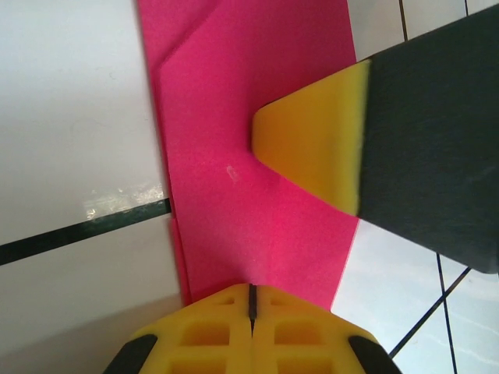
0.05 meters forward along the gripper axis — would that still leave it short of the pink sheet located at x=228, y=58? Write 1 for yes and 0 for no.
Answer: 0
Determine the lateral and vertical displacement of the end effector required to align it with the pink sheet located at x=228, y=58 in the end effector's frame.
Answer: 0.008 meters left; 0.066 meters up
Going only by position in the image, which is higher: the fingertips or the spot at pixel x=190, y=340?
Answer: the fingertips
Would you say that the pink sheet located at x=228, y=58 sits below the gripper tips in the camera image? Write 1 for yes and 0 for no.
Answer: 0
